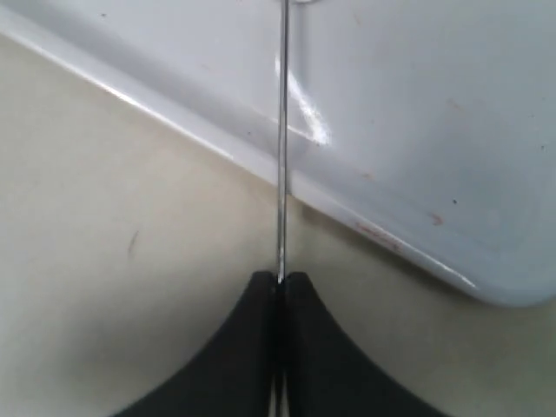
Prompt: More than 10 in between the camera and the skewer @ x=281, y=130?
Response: nope

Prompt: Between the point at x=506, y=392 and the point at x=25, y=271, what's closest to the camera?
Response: point at x=25, y=271

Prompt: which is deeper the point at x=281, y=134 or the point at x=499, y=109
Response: point at x=499, y=109

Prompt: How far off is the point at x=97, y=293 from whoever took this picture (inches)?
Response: 4.5

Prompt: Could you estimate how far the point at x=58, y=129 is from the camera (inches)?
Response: 4.6

